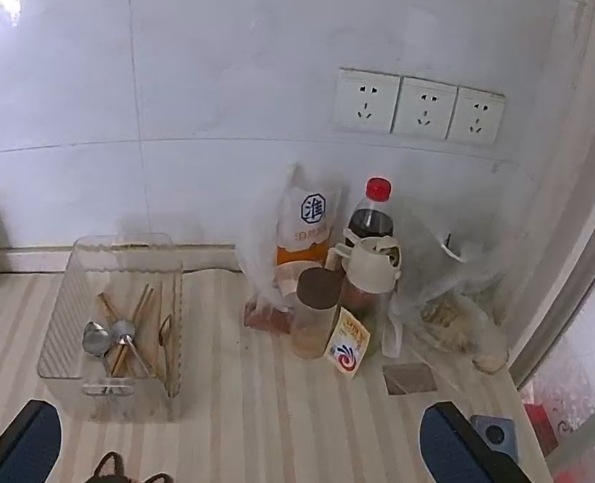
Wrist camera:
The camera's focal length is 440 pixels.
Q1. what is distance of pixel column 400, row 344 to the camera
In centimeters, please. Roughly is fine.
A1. 61cm.

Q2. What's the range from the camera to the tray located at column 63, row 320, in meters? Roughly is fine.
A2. 0.49m.

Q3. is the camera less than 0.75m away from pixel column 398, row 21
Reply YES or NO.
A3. YES.

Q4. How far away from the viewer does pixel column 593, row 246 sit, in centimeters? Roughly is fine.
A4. 53cm.

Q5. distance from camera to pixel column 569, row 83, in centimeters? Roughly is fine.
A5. 57cm.

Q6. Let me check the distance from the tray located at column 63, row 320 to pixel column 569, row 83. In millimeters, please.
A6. 821mm.

